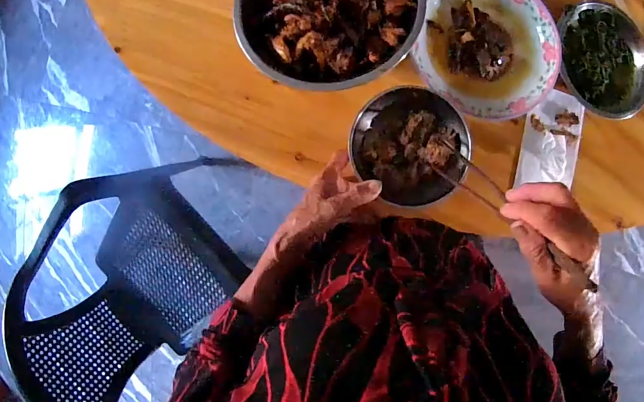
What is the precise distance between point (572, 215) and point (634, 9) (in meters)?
0.45

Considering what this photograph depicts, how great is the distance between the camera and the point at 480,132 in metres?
0.47

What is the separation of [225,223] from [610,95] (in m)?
1.18

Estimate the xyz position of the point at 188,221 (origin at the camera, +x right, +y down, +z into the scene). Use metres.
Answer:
(-0.322, 0.045, 0.914)

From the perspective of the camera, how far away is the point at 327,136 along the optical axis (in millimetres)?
495

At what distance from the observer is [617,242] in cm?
112.2

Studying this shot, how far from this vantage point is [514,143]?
1.505 feet

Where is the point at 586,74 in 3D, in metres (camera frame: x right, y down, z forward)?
(0.351, -0.182, 0.428)

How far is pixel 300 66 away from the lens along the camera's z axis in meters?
0.45

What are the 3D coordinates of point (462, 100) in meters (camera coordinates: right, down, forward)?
(0.168, -0.125, 0.451)

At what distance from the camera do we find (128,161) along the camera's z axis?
1.36m

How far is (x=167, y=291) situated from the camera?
3.183 ft

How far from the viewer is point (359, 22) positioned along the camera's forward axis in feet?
1.35

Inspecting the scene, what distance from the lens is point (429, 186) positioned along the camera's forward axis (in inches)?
17.69

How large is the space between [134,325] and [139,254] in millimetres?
226
